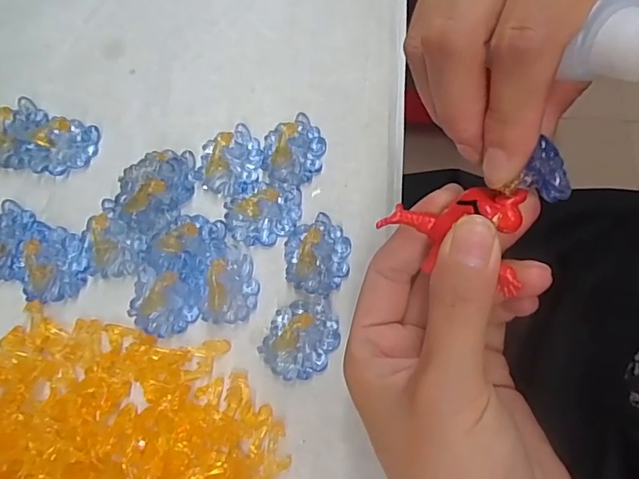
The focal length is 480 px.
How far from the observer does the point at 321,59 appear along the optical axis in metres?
0.27

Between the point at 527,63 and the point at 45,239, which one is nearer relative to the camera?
the point at 527,63

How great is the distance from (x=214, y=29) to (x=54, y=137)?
4.10 inches

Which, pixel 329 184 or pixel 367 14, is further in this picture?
pixel 367 14

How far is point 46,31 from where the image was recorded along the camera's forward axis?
0.884ft

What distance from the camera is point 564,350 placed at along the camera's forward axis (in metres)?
0.25

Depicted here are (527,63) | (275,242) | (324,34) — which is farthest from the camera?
(324,34)

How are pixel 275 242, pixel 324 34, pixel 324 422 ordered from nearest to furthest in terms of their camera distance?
pixel 324 422 < pixel 275 242 < pixel 324 34

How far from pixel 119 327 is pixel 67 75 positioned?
0.475ft

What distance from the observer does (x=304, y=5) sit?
0.28 metres

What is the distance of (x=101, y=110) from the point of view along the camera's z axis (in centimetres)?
25.6

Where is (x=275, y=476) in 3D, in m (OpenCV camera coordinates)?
(-0.018, 0.098, 0.198)

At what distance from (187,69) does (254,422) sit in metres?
0.19

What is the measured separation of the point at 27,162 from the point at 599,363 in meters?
0.30

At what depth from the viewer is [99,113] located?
10.03 inches

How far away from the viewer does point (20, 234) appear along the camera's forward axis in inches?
9.09

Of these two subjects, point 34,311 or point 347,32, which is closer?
point 34,311

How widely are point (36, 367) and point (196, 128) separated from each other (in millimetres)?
135

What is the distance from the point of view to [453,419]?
0.13 metres

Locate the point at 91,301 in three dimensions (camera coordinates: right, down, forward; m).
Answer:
(-0.106, 0.029, 0.224)

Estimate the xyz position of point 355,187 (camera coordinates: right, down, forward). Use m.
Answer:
(0.018, -0.026, 0.242)

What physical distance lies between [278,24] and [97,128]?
11.5 cm

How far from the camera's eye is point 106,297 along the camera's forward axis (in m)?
0.22
